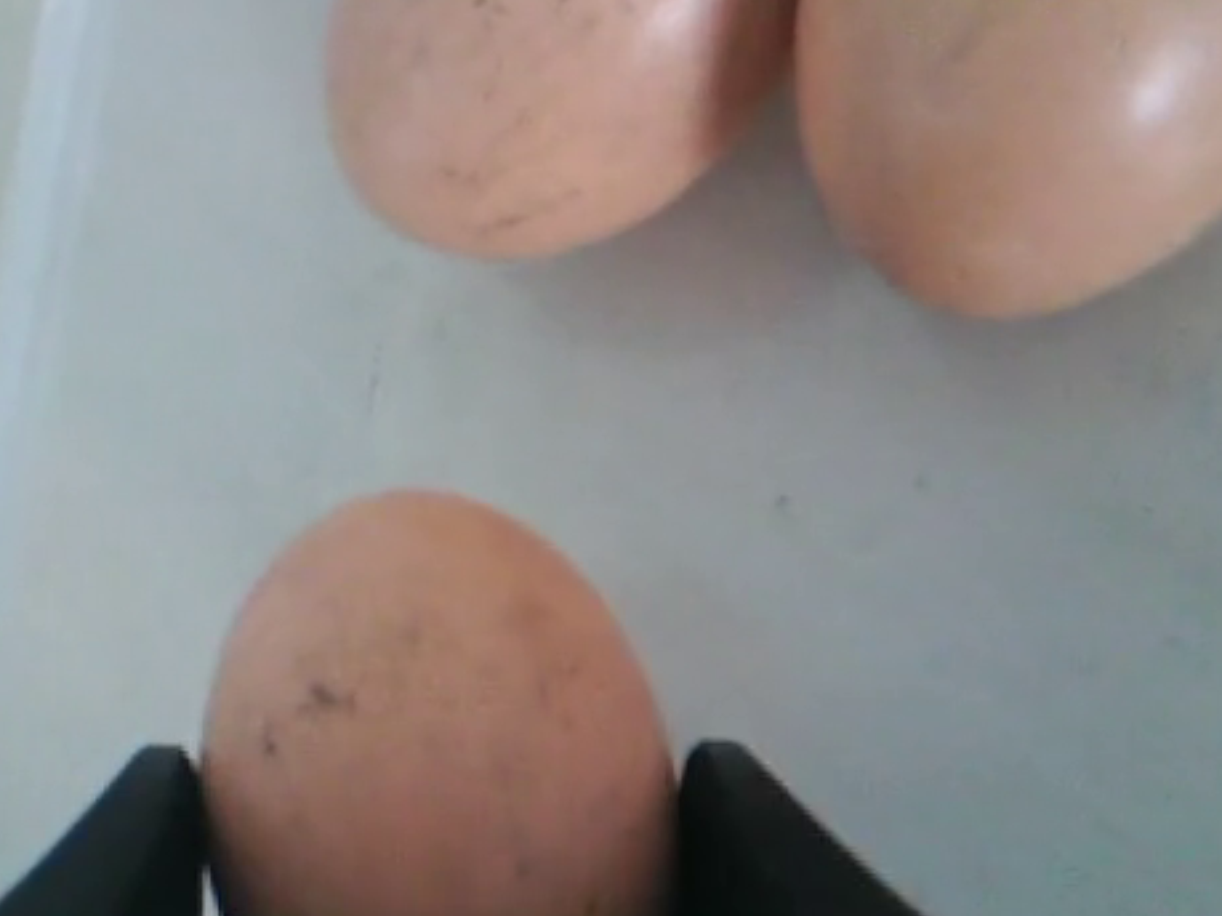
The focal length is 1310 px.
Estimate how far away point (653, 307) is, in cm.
16.1
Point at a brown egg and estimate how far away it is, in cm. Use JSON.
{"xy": [440, 773], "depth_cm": 10.1}
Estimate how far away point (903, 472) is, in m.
0.143
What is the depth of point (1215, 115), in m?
0.096
